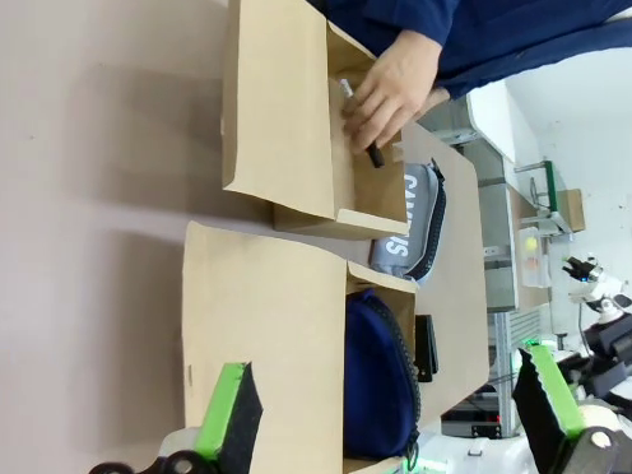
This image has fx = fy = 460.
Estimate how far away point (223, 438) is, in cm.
10.0
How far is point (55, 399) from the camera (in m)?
0.281
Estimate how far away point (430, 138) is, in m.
0.964
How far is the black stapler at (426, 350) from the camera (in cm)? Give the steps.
True size ≈ 12.0 cm
Edges: (426, 315), (426, 381)
Size in pixels = 381 − 315 = 66 px
Depth = focal length × true size ÷ size in pixels = 460 × 12.0 ÷ 66 = 83.6 cm
